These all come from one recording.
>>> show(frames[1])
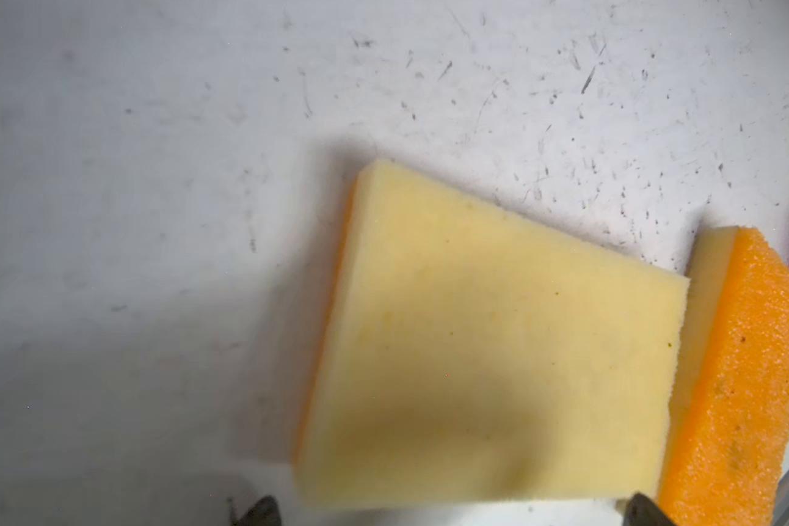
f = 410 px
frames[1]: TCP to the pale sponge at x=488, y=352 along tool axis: 1 inch
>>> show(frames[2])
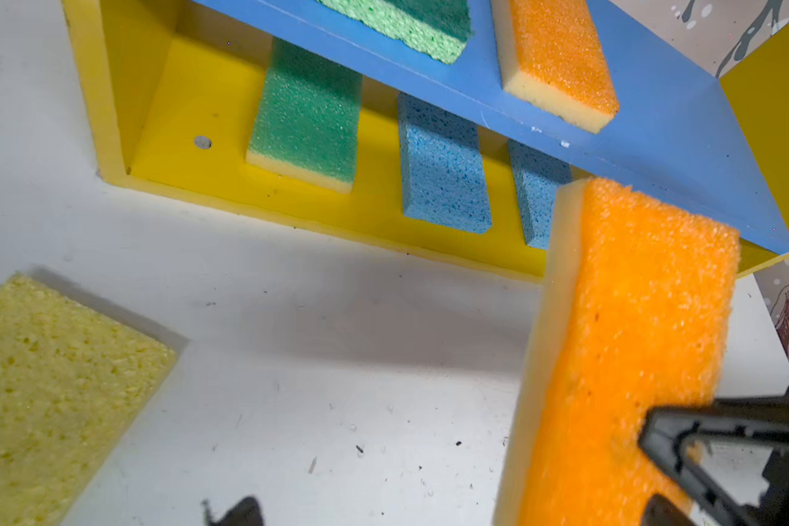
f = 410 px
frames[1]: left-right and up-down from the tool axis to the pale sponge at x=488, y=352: 0 inches right, 1 inch up
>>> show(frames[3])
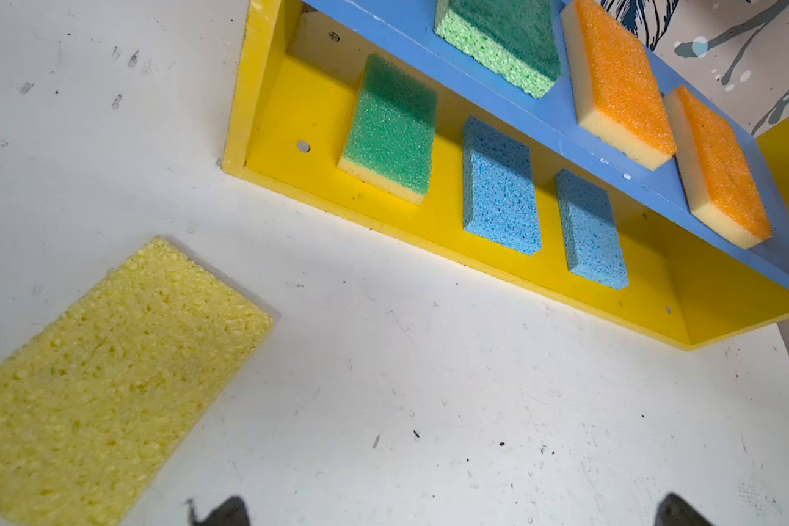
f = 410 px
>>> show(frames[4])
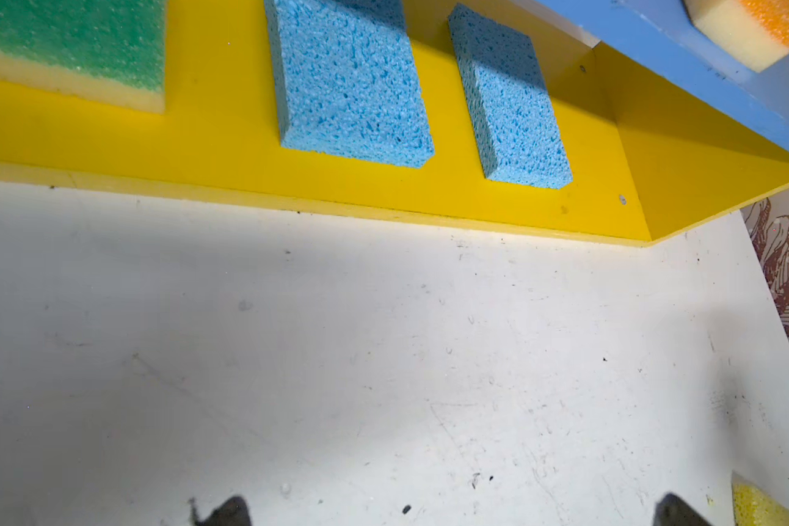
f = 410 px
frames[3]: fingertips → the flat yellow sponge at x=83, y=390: 7 inches
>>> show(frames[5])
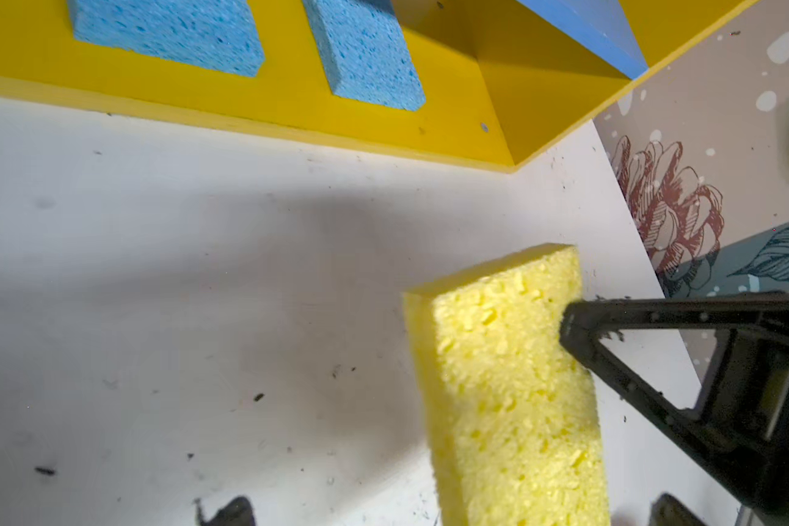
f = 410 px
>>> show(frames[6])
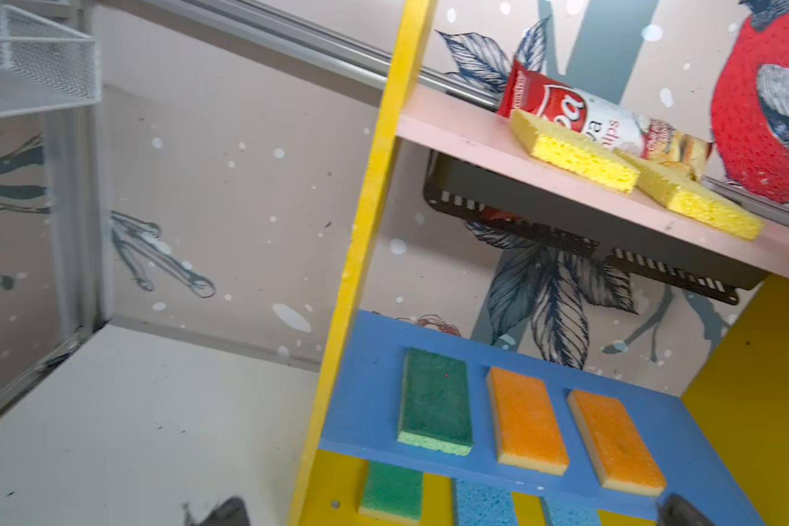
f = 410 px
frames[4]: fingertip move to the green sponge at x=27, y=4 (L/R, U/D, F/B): 5 inches left, 4 inches up, 4 inches forward
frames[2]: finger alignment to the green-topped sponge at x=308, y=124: 4 inches left, 2 inches up
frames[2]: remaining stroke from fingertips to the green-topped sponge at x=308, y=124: 9 inches
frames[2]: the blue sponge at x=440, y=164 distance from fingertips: 11 inches
